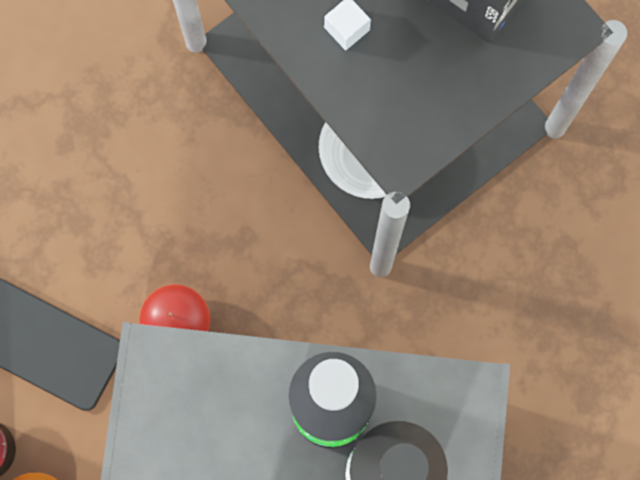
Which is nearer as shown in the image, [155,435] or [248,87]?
[155,435]

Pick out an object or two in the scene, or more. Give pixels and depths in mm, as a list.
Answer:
- block (347,23): 1081 mm

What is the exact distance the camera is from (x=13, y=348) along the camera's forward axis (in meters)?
1.337

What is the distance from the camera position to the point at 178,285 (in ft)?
4.307

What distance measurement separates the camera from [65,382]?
133.1 centimetres

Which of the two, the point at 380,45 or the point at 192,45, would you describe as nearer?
the point at 380,45

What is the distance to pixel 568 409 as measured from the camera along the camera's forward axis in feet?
4.374

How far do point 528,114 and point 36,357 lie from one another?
0.552m

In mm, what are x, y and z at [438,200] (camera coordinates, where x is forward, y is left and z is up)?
(1367, -120, 40)

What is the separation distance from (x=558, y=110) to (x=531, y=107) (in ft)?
0.256

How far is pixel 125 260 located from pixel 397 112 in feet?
1.288

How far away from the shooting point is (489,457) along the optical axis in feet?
3.445

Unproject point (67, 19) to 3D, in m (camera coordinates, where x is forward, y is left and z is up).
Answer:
(1.411, 0.263, 0.230)

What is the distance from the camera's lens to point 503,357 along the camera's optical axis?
1.343 meters

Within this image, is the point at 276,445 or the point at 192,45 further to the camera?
the point at 192,45

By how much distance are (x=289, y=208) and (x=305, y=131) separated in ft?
0.265

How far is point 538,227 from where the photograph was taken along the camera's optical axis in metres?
1.368

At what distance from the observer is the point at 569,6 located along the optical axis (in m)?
1.111
